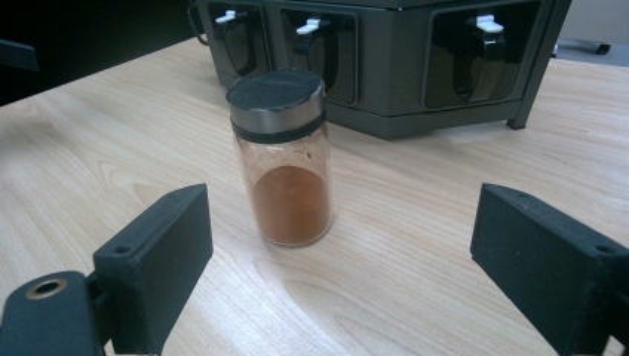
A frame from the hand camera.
At what distance from the camera does the point at (543,282) appear? In centimetres, please. -> roughly 7.5 centimetres
Of the point at (577,83) and the point at (147,83), which one is farther from the camera? -> the point at (147,83)
depth from camera for the point at (389,186)
In centimetres, please. -> roughly 31.6 centimetres
What is the distance between the camera and the point at (585,335)? In centimetres, please. -> roughly 6.7 centimetres
